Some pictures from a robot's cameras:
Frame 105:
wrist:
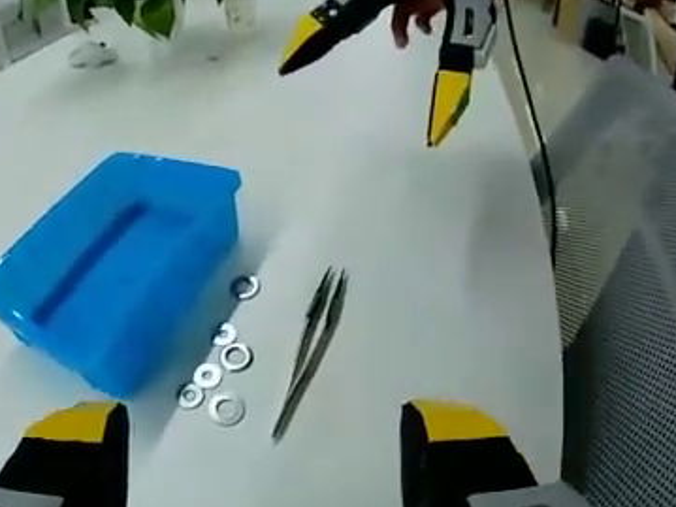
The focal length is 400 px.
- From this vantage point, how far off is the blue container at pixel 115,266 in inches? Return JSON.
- {"value_in": 10.2}
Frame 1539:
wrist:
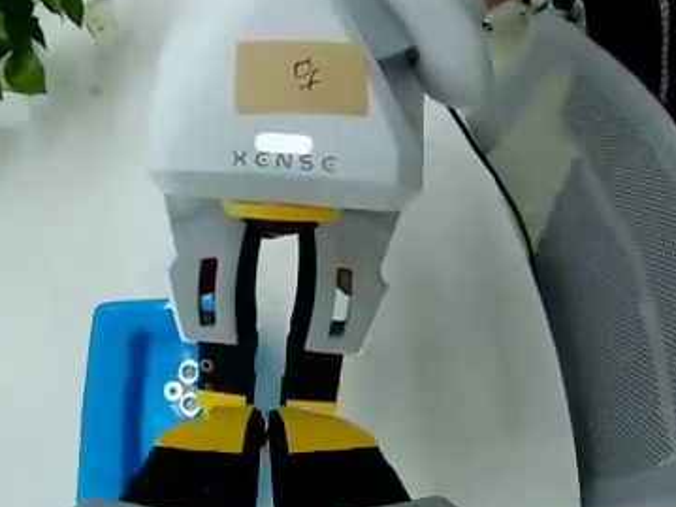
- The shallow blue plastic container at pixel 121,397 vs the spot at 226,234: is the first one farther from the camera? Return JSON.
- {"value": true}
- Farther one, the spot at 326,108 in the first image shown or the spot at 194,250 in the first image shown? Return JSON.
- {"value": "spot at 326,108 in the first image shown"}
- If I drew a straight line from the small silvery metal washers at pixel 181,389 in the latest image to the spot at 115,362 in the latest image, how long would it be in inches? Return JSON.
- {"value_in": 2.2}
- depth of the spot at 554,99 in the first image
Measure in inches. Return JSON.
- {"value_in": 99.6}
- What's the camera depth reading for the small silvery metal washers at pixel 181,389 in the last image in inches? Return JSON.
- {"value_in": 10.9}
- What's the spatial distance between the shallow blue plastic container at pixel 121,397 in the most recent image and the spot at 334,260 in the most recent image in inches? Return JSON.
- {"value_in": 9.1}
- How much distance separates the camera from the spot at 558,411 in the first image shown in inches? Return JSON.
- {"value_in": 8.0}
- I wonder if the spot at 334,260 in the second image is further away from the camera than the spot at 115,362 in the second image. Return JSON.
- {"value": false}
